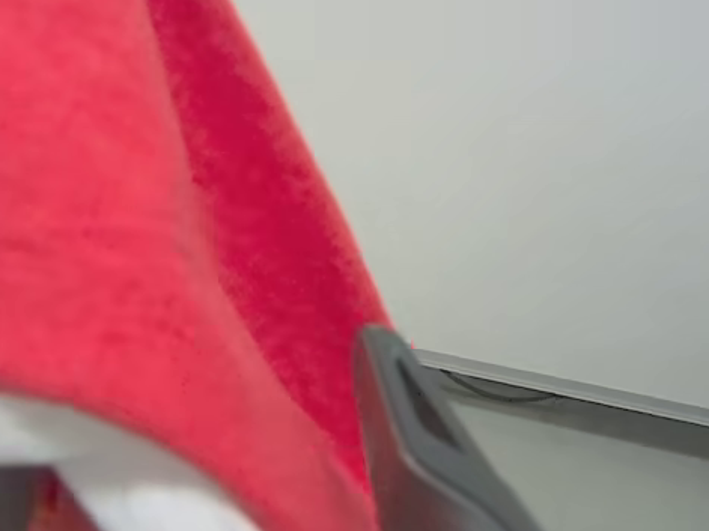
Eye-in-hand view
What is the depth value of point (661,464)?
759 millimeters
Depth reading at the white wall panel at (610,72)?
569 millimeters
Please determine how far apart point (664,20) and point (340,151) are.
249 millimeters
At what distance from the camera does point (340,151) appear?
645 millimeters
Say how far the white wall panel at (610,72) is from point (392,56).
155 millimeters
Depth estimate for point (664,20), please.
544 millimeters
